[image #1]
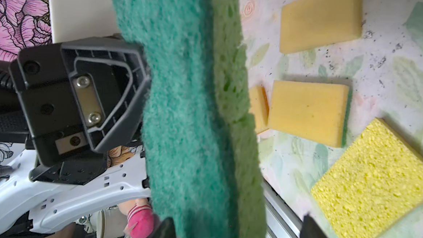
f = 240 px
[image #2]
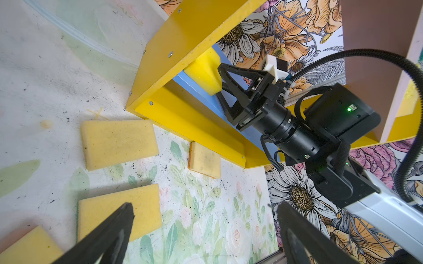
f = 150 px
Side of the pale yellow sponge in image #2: left.
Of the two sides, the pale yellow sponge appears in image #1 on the right.
